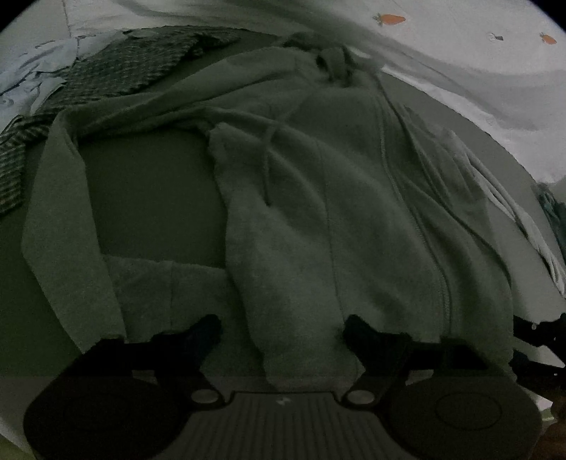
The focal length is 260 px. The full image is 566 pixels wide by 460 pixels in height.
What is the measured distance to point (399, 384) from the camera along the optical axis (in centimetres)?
6.4

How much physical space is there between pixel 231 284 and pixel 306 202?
8.5 centimetres

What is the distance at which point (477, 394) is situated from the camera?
0.051 m

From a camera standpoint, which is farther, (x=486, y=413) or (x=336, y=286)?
(x=336, y=286)

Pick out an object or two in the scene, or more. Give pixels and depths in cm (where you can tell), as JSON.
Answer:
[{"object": "whitish garment", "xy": [524, 219]}, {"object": "dark checked garment", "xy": [124, 67], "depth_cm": 24.0}, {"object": "grey-green zip hoodie", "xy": [354, 198], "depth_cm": 21.3}]

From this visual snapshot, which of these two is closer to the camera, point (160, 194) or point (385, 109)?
point (160, 194)

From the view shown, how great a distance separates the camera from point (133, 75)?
23.8 centimetres

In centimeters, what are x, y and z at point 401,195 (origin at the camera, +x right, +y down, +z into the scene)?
(11.8, -6.3, 24.2)

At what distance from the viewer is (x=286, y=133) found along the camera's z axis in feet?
0.730

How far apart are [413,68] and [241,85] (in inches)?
19.18

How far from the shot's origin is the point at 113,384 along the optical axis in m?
0.057

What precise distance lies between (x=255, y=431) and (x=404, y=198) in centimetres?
24.9

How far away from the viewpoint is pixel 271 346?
5.52 inches

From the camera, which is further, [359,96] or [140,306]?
[359,96]

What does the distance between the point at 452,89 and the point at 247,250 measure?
688 mm

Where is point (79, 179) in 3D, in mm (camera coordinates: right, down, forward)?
(-140, -54, 137)

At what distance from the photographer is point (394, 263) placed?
198 millimetres

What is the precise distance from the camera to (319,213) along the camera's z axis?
200 millimetres
